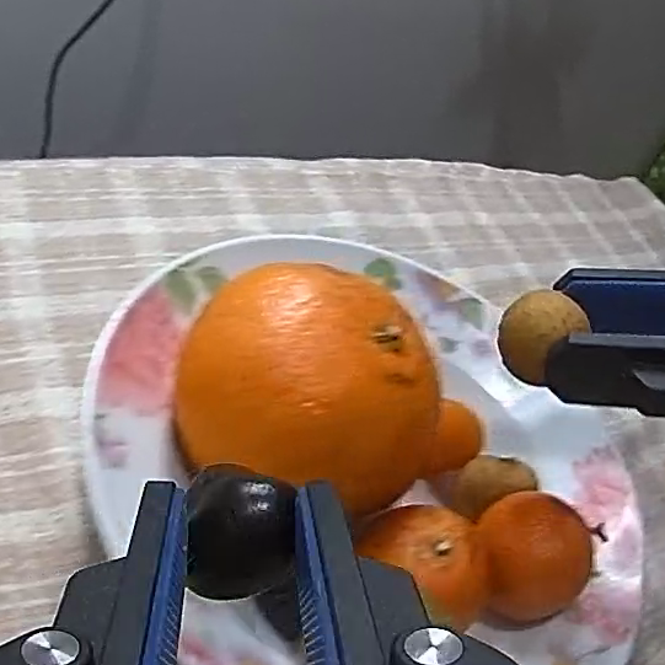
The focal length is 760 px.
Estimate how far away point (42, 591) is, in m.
0.177
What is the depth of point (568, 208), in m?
0.430
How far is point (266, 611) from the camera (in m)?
0.179
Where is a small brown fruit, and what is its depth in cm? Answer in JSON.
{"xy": [546, 317], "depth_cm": 17.6}
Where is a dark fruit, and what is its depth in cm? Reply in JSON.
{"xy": [239, 511], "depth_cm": 12.4}
